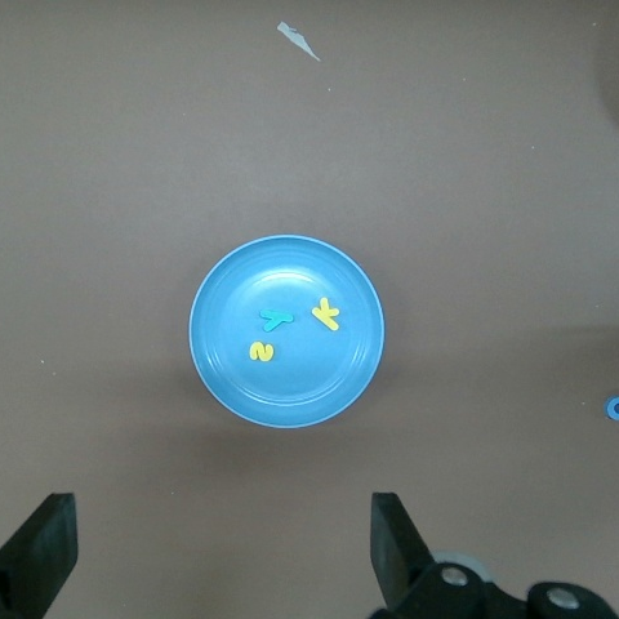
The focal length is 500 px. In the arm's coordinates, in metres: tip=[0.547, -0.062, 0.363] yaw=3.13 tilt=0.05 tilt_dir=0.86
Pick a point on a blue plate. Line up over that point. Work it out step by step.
Blue plate: pixel (285, 319)
Going straight down, the gripper lands at: (259, 329)
Offset right in the image ≈ 0.028 m
Offset up in the image ≈ 0.011 m
Image right, in the arm's axes = (cos(yaw), sin(yaw)) = (cos(3.13), sin(3.13)) = (-1.000, 0.012)
Image up, in the arm's axes = (-sin(yaw), cos(yaw)) = (-0.012, -1.000)
Move = offset right * image right + offset up * image up = 0.028 * (-1.000, 0.012) + 0.011 * (-0.012, -1.000) = (-0.028, -0.011) m
Goal = tip + move = (0.547, -0.062) + (-0.028, -0.011) = (0.519, -0.073) m
Distance to move = sqrt((-0.028)^2 + (-0.011)^2) = 0.030 m
Lined up before the move (within 0.02 m)? 0.030 >= 0.02, so no
